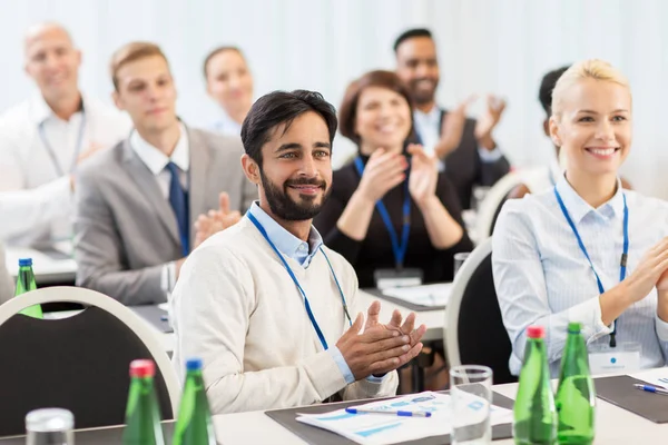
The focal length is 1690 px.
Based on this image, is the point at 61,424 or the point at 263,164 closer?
the point at 61,424

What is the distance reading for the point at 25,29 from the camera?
9.76 metres

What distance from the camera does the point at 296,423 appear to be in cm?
299

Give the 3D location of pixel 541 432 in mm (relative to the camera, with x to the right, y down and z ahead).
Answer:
(320, 323, 2603)

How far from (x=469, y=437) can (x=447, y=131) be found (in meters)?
7.49

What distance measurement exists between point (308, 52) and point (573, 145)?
6.89m

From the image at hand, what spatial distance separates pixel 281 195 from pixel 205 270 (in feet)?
1.04

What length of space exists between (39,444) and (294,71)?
907 centimetres

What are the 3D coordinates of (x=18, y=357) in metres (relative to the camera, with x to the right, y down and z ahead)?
(-0.59, 0.25, 3.18)

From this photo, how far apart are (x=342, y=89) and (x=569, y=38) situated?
5.01ft

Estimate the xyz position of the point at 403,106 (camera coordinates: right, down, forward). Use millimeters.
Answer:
(276, -461, 6692)

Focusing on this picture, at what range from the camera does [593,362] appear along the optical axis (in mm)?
4031

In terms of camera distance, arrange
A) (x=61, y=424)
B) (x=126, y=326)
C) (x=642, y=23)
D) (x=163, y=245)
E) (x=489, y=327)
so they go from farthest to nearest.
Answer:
(x=642, y=23)
(x=163, y=245)
(x=489, y=327)
(x=126, y=326)
(x=61, y=424)

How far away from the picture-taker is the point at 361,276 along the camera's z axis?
6.11m

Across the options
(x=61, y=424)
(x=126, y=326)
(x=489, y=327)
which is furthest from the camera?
(x=489, y=327)

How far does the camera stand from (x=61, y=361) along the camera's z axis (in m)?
3.21

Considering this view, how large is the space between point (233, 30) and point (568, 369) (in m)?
8.12

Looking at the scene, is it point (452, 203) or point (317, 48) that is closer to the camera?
point (452, 203)

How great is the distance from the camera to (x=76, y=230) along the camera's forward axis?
5.71 metres

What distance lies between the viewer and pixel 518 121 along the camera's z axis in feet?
38.2

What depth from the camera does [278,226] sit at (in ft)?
12.1

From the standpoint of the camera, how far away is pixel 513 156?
11.7 metres
